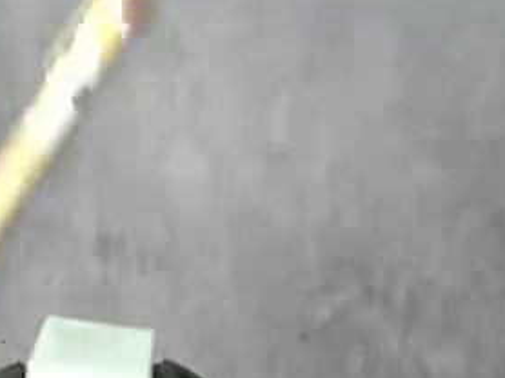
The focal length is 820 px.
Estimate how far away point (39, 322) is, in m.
0.265
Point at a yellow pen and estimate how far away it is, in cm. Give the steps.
Position in the image: (111, 9)
Edges: (22, 112), (63, 139)
Apparent size = √((63 − 22)² + (139 − 112)²) = 49 px
Real size ≈ 1.7 cm
Distance from the camera = focal length × real size / apparent size = 820 × 1.7 / 49 = 28.4 cm
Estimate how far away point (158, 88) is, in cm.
27.7
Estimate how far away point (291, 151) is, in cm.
28.1
